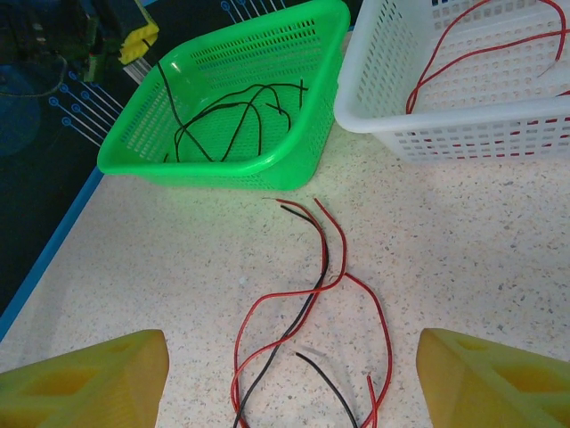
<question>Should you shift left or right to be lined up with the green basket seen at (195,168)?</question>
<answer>Left</answer>
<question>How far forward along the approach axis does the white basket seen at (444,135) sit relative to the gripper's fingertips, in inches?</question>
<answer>8.3 inches</answer>
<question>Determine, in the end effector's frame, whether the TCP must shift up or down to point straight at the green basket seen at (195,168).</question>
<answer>Down</answer>
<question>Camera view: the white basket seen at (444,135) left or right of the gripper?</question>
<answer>Right</answer>
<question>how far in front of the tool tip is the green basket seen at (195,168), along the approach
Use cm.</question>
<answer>29.6 centimetres</answer>
